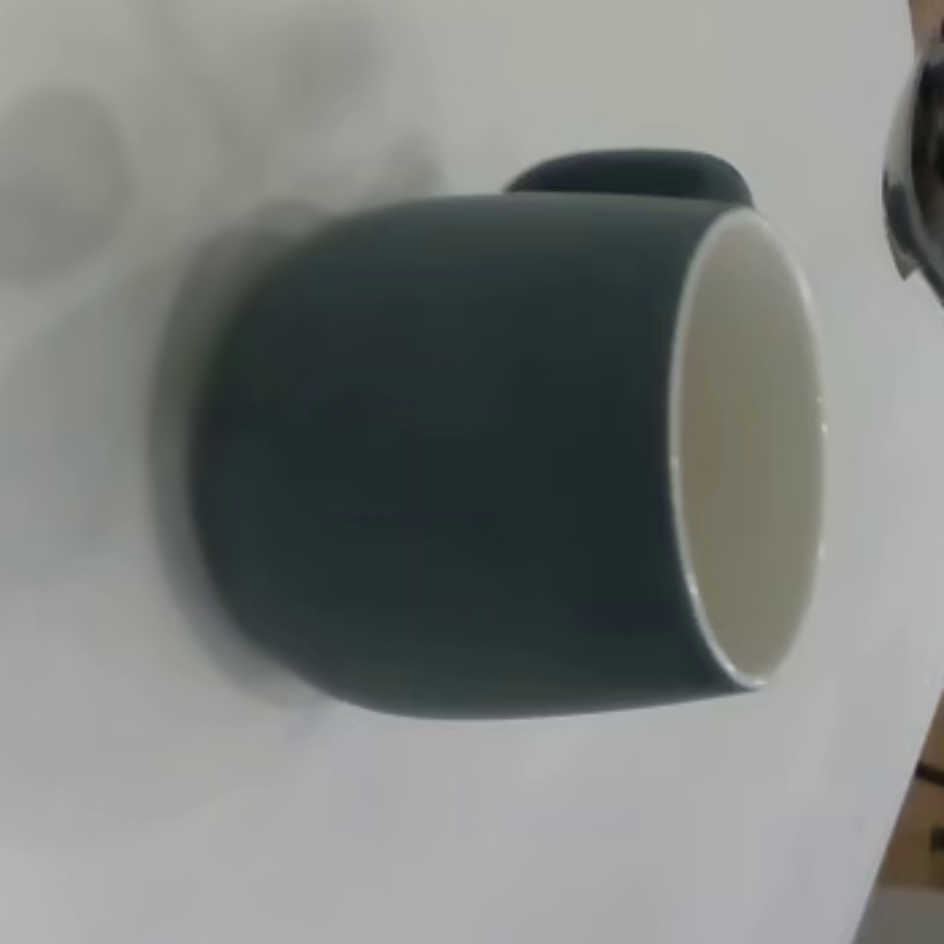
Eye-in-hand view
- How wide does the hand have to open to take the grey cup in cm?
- Something like 11.7 cm.
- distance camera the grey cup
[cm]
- Maybe 24.9 cm.
